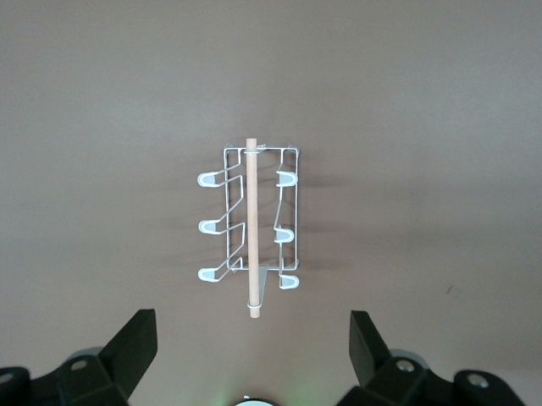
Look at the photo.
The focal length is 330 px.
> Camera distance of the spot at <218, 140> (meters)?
approximately 0.596 meters
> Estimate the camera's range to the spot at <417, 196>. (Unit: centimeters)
approximately 59.9 centimeters
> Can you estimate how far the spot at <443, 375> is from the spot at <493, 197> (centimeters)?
approximately 37.1 centimeters
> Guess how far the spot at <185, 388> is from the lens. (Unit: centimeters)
approximately 69.3 centimeters
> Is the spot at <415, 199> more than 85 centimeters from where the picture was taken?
no
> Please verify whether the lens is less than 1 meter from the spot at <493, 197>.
yes
